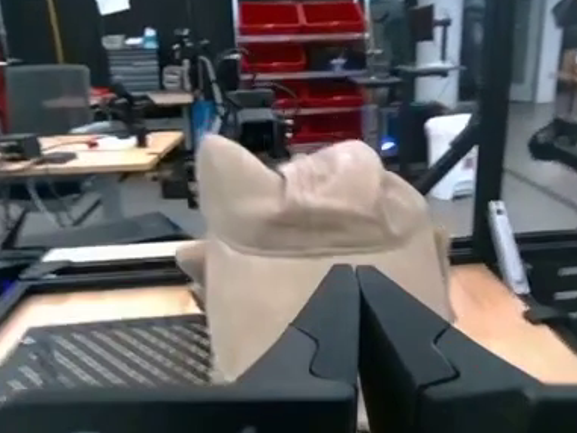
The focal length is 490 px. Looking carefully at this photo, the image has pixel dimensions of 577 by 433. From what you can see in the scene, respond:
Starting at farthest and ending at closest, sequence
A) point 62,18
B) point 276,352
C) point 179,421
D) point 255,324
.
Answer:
point 62,18 → point 255,324 → point 276,352 → point 179,421

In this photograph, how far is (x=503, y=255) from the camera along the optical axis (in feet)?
2.441

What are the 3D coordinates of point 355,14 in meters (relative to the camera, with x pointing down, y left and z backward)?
(-1.827, -0.603, -4.359)

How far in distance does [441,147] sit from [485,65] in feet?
10.226

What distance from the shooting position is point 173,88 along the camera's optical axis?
4.444 m

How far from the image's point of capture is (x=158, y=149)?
212.7cm

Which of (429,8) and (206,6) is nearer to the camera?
(429,8)

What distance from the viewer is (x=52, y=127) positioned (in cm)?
285.2

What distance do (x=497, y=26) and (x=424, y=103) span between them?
11.837ft

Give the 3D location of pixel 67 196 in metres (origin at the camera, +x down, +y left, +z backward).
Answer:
(-0.104, 1.112, -2.520)

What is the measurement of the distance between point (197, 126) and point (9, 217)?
1.892m

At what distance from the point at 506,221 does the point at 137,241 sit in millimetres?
1035

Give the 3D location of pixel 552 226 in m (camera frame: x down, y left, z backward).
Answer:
(0.064, -1.702, -3.075)

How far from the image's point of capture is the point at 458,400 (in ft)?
0.170

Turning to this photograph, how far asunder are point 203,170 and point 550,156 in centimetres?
88.0

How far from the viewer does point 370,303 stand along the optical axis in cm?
8.4

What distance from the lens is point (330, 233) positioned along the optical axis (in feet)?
0.927

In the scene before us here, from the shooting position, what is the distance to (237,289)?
0.295 metres

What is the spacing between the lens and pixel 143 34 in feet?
14.441

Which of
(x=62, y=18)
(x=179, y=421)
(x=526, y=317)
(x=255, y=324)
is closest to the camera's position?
(x=179, y=421)

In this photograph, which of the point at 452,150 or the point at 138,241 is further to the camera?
the point at 138,241

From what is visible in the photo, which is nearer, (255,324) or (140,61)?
(255,324)

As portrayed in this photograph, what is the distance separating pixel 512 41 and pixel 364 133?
12.875ft
